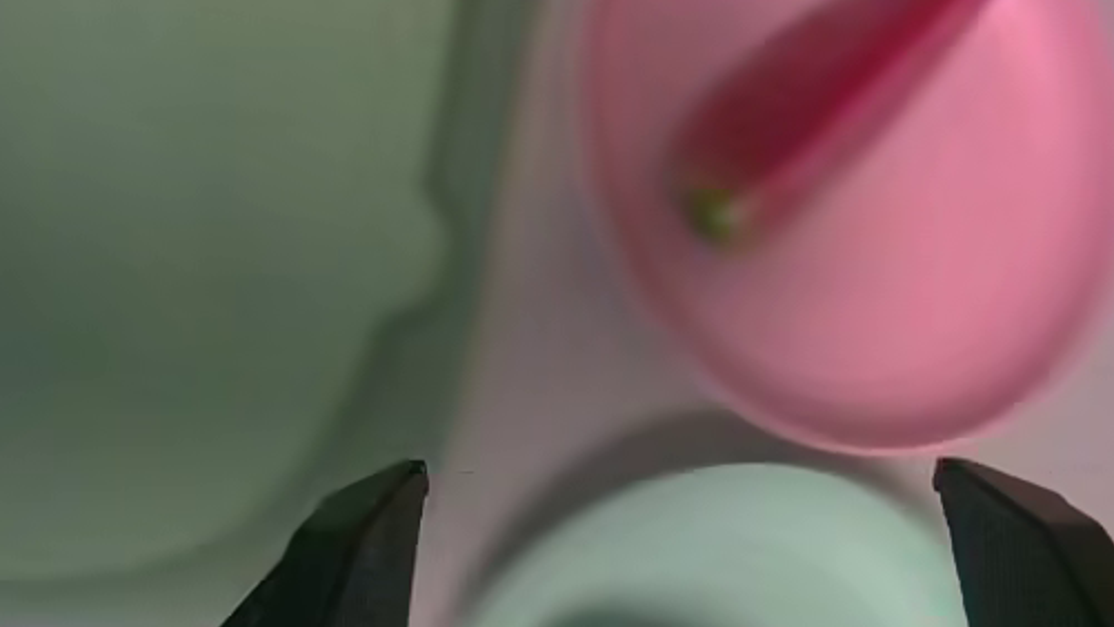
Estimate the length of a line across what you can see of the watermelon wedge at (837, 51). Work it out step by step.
Physical span ≈ 4.2 cm
Edge pixels: (806, 16), (895, 115)
Span in pixels = sqrt((895 - 806)^2 + (115 - 16)^2) = 133 px
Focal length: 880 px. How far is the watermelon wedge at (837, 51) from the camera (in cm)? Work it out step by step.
Distance from the camera = focal length * physical span / span in pixels = 880 * 4.2 / 133 = 27.8 cm
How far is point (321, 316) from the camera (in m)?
0.238
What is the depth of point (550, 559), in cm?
25.7
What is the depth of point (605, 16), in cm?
25.4
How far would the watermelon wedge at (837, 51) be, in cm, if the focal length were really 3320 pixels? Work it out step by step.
Distance from the camera = focal length * physical span / span in pixels = 3320 * 4.2 / 133 = 104.8 cm
